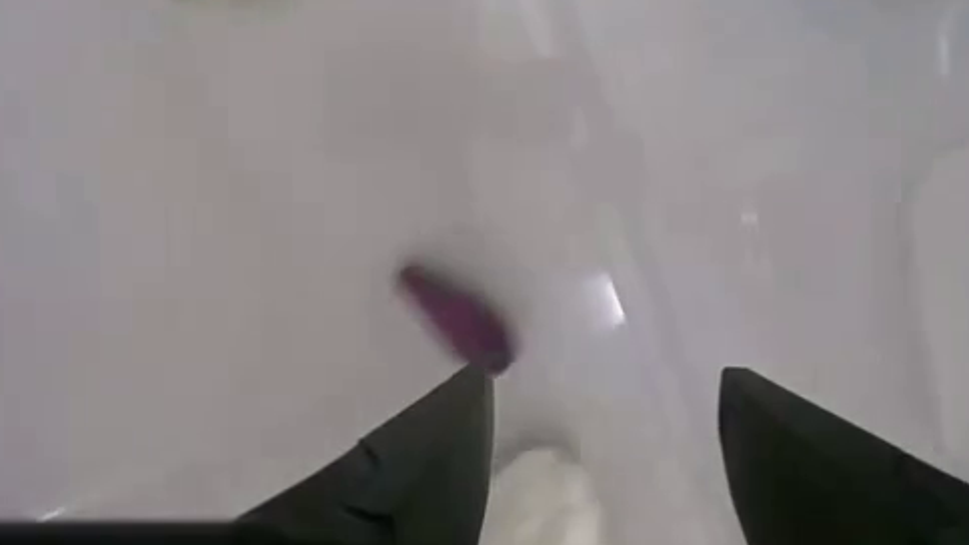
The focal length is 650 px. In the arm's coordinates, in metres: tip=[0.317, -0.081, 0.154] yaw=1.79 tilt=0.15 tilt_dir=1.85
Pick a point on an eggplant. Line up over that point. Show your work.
Eggplant: at (457, 315)
Going straight down, the gripper lands at: (521, 187)
Error right in the image ≈ -0.028 m
Error up in the image ≈ -0.046 m
Image right, in the arm's axes = (cos(yaw), sin(yaw)) = (cos(1.79), sin(1.79)) = (-0.217, 0.976)
Image up, in the arm's axes = (-sin(yaw), cos(yaw)) = (-0.976, -0.217)
Move = error right × image right + error up × image up = -0.028 × (-0.217, 0.976) + (-0.046) × (-0.976, -0.217) = (0.051, -0.017) m
Target = tip + move = (0.317, -0.081) + (0.051, -0.017) = (0.368, -0.098) m
Length of the move = √(0.051² + (-0.017)²) = 0.054 m
Lined up already (within 0.02 m)? 0.054 ≥ 0.02, so no
